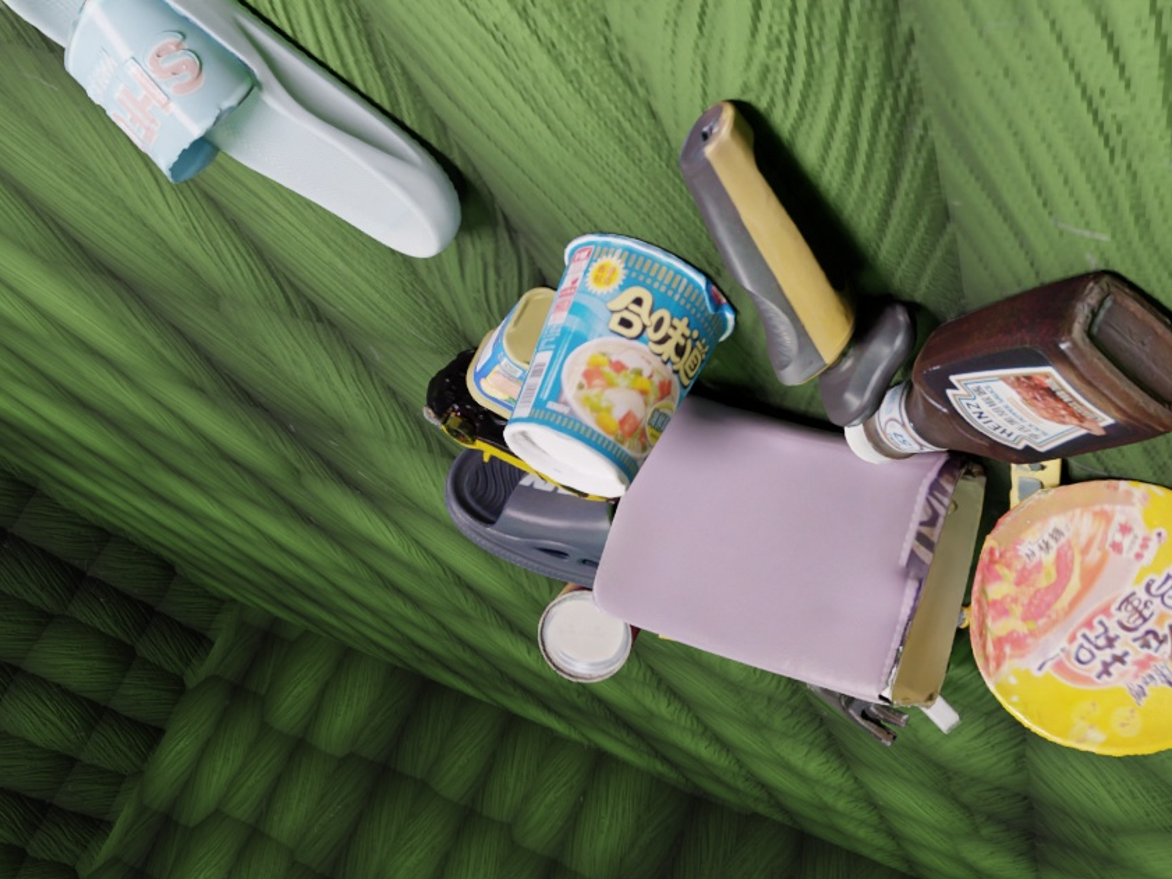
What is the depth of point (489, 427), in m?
0.83
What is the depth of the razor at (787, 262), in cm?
54.9
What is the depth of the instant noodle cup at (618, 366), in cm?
66.1
